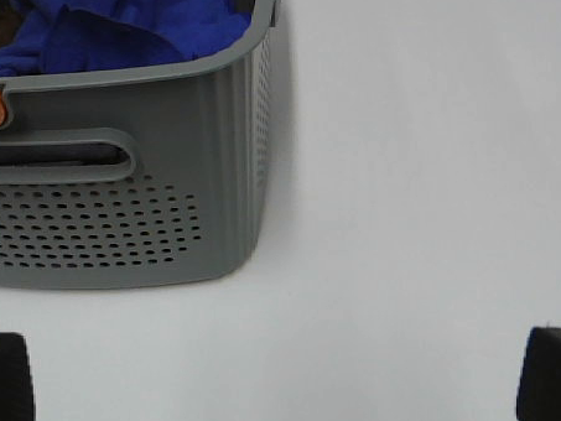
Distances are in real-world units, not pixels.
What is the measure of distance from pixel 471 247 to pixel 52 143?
300mm

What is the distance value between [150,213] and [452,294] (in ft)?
0.701

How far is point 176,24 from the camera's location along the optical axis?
1.787 ft

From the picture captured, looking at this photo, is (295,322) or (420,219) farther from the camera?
(420,219)

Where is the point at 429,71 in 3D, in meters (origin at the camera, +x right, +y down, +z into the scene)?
(0.143, -0.134, 0.590)

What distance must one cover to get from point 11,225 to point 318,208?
0.725 ft

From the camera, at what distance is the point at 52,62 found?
454 mm

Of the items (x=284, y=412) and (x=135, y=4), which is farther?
(x=135, y=4)

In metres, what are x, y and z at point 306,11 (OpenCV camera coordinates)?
(0.028, -0.213, 0.659)

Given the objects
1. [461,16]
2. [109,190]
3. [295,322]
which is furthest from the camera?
[461,16]

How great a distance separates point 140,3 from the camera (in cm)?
53.2

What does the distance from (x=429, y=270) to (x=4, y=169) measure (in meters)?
0.284

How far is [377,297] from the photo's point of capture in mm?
422

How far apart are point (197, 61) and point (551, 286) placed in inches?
11.66

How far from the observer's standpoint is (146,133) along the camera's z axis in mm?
307

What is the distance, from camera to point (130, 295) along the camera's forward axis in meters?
0.424

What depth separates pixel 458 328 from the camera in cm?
40.7

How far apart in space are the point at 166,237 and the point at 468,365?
0.679ft

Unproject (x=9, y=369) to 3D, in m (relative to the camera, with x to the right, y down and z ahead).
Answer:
(-0.048, 0.028, 0.109)

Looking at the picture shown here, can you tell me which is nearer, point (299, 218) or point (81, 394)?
point (81, 394)

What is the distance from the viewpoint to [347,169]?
0.504 m

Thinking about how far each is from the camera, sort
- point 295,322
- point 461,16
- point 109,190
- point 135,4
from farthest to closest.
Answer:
point 461,16 > point 135,4 > point 295,322 > point 109,190

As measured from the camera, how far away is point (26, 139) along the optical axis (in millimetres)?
297
